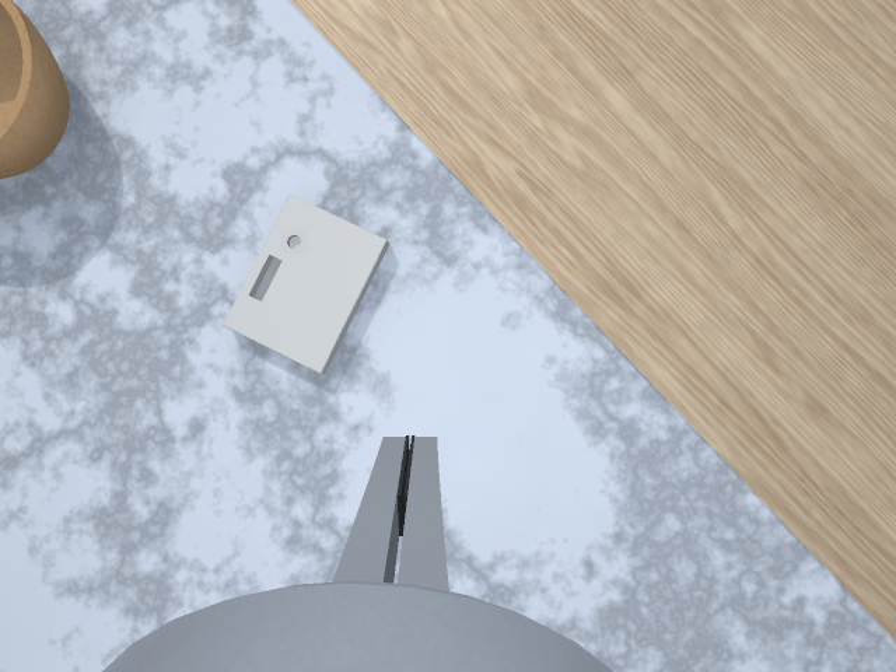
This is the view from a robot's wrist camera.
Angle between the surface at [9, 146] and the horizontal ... 80°
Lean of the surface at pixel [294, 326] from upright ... 90°
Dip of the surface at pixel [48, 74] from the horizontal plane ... 74°
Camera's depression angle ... 86°
